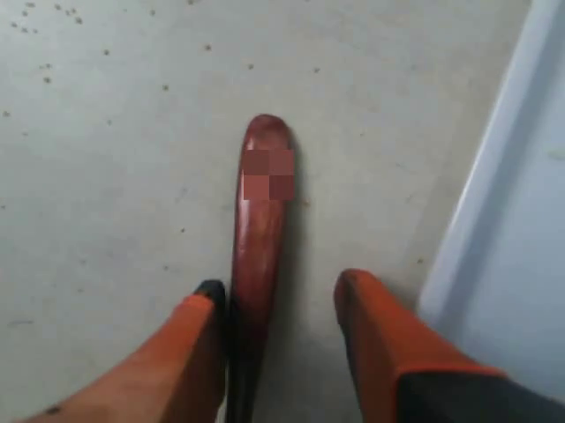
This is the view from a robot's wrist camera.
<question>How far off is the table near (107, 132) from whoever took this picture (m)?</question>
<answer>Approximately 0.125 metres.</answer>
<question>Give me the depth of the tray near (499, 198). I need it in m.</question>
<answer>Approximately 0.120 metres.</answer>
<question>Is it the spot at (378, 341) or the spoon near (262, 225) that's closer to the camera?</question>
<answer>The spot at (378, 341).</answer>
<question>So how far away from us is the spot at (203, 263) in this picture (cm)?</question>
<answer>Approximately 12.6 centimetres.</answer>
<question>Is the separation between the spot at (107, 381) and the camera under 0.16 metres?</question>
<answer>Yes.</answer>
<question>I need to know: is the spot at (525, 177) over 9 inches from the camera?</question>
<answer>No.</answer>
